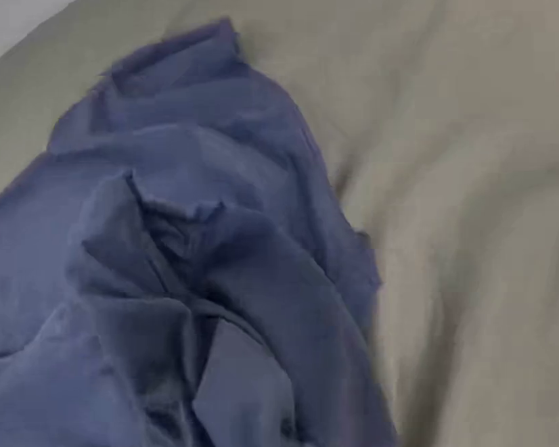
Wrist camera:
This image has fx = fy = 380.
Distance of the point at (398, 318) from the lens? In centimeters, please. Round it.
15
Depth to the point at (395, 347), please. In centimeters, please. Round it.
15
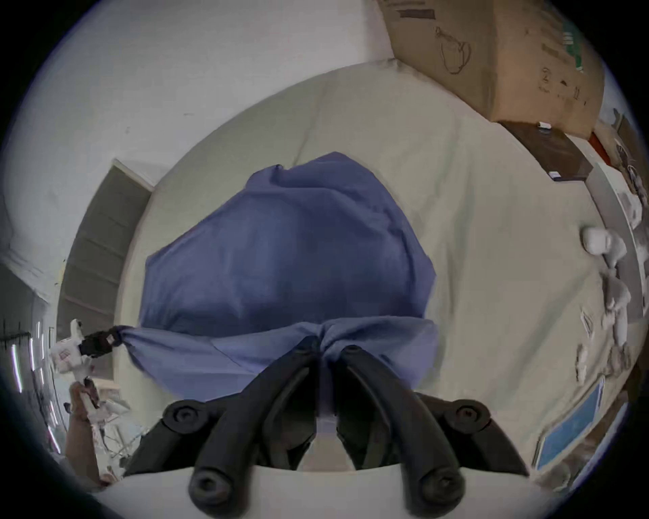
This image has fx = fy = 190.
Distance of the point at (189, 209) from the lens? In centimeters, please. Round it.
44
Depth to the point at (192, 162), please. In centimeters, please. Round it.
63
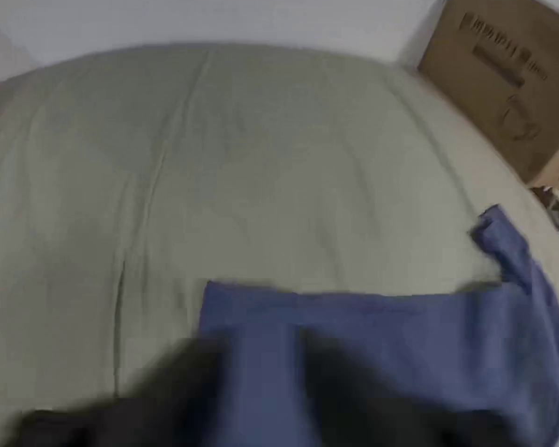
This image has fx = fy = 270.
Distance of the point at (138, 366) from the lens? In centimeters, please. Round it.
18
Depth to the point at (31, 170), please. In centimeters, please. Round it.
26
